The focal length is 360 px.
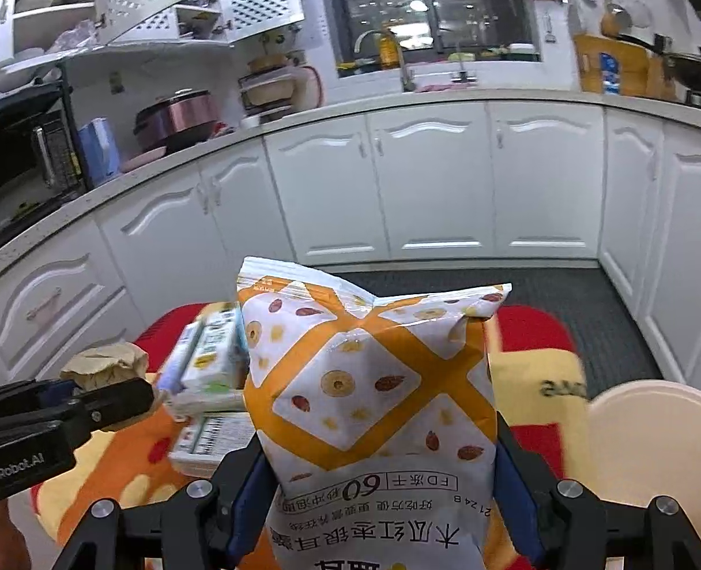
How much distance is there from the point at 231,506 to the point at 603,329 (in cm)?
124.9

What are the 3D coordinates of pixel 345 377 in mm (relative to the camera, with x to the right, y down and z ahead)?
(-1, 22, 85)

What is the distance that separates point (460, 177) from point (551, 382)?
1179 millimetres

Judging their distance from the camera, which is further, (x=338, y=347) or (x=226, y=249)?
(x=226, y=249)

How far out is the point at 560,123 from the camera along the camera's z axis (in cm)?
105.2

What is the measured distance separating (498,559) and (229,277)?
1211 mm

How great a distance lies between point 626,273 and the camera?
97.0 cm

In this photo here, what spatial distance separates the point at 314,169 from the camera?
4.745 ft

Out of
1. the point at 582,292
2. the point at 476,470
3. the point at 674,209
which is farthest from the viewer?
the point at 582,292

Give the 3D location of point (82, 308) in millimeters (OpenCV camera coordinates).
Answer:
(-627, 31, 656)

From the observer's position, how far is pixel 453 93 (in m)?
1.12

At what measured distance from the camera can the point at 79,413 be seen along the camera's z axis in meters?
0.11

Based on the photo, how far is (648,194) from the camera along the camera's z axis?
0.75 meters

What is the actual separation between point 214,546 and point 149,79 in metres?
1.80

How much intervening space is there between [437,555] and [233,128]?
172.3cm

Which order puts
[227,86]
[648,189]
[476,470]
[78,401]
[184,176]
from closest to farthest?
1. [476,470]
2. [78,401]
3. [648,189]
4. [184,176]
5. [227,86]

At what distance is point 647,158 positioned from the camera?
2.365ft

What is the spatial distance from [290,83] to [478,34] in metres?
1.03

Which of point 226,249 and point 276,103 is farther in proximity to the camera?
point 276,103

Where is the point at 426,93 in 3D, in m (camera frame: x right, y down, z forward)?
(0.259, -0.711, 1.149)

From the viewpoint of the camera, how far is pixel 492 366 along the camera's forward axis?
28.6 cm

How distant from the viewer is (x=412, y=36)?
1584 millimetres

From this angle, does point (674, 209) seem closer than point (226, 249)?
Yes
